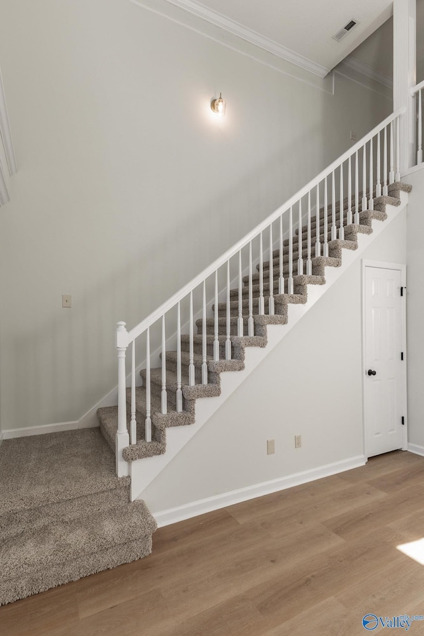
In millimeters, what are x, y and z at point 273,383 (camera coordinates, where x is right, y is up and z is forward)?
(522, -550, 2979)

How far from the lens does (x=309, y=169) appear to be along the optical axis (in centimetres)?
495

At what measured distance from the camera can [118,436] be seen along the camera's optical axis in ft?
7.47

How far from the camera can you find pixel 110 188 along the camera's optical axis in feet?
11.5

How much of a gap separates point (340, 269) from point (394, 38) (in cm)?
303

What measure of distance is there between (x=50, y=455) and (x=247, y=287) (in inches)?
92.7

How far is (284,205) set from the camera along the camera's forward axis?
300 centimetres

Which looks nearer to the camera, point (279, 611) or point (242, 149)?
point (279, 611)

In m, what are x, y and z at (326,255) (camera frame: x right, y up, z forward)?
(1.04, 0.57, 3.21)

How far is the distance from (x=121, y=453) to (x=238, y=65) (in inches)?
180

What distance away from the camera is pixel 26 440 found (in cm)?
301

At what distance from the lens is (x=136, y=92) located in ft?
12.0

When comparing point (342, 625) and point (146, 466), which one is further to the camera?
point (146, 466)

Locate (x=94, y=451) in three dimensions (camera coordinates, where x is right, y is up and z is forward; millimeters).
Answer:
(-901, -1022, 2705)

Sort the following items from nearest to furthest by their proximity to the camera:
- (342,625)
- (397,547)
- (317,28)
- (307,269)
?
(342,625)
(397,547)
(307,269)
(317,28)

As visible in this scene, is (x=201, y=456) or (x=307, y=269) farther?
(x=307, y=269)

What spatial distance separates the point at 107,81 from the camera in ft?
11.5

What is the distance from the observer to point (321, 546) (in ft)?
7.37

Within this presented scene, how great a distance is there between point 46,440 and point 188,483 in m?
1.30

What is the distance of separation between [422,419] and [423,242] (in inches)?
73.2

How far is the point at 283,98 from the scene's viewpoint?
470cm

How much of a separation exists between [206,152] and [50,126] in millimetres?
1662

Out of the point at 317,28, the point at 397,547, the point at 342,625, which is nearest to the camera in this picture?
the point at 342,625
